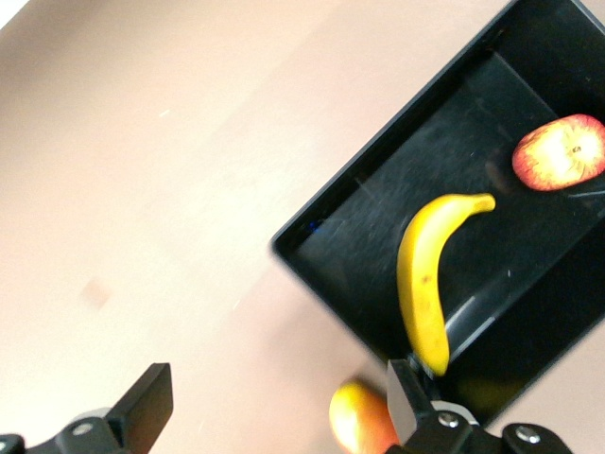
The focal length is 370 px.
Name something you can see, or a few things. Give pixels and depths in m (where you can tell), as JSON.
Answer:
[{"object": "red-yellow mango", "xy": [363, 420], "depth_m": 0.359}, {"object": "box", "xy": [379, 155]}]

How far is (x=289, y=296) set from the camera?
40.5 cm

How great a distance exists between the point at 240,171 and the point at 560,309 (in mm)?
343

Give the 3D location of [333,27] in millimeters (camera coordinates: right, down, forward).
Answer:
(30, -220, 395)

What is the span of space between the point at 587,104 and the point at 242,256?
0.378 m

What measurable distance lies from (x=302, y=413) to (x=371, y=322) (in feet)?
0.425

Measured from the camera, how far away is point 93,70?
401 millimetres

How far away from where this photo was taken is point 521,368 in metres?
0.316

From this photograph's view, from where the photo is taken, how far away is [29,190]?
40.6 centimetres

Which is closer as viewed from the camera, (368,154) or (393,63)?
(368,154)

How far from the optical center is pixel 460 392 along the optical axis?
0.352 m

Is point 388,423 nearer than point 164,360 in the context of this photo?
Yes

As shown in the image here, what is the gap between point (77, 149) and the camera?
0.404 metres

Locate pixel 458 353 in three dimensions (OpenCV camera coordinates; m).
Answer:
(0.168, 0.134, 0.401)

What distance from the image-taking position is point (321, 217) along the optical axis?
15.65 inches

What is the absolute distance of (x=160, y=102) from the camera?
0.400m

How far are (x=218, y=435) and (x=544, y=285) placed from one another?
1.281ft

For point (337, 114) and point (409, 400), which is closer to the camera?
point (409, 400)
